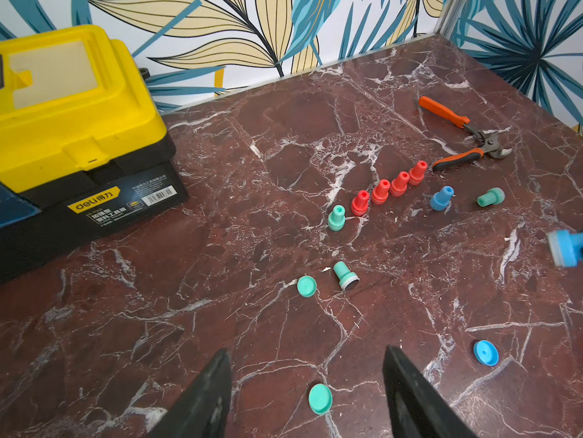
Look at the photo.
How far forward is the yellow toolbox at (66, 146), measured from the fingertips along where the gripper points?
approx. 17.8 cm

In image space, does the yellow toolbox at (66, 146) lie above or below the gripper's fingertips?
above

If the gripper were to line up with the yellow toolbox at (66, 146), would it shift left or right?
left

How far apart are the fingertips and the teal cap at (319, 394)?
approx. 23.4 cm

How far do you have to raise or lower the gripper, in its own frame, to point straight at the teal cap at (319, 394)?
20.9 cm down

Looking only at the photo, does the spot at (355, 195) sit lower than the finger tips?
no

